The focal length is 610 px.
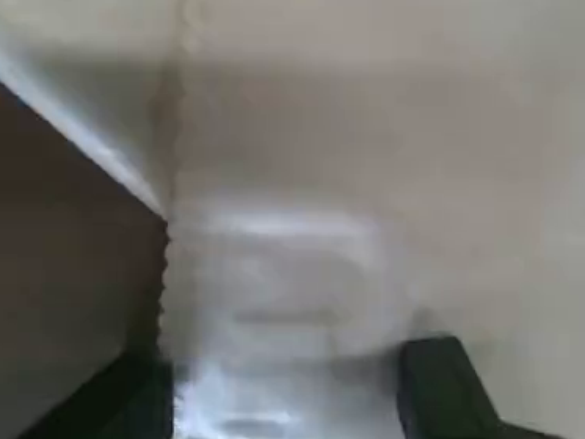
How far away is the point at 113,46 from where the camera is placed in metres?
0.120

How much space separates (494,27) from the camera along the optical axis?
0.430 ft

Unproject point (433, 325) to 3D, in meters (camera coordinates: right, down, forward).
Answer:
(0.036, 0.026, 0.154)

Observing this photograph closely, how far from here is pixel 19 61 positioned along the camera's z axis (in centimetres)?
11.8

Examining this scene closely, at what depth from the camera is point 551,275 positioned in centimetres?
15.7

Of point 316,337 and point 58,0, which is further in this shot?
point 316,337

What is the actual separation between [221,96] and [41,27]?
1.45 inches

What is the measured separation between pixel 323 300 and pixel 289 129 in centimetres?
4.2

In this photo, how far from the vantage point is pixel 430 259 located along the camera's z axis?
5.82 inches

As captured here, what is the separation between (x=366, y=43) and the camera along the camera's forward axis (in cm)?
12.7

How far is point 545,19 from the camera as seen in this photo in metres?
0.132

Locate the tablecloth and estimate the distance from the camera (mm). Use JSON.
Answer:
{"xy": [475, 16], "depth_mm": 129}

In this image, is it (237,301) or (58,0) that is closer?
(58,0)

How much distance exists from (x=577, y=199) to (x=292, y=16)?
0.087 metres

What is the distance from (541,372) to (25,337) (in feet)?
0.433

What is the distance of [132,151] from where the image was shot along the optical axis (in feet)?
0.421

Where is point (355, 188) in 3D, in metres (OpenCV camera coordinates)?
(0.014, -0.007, 0.138)
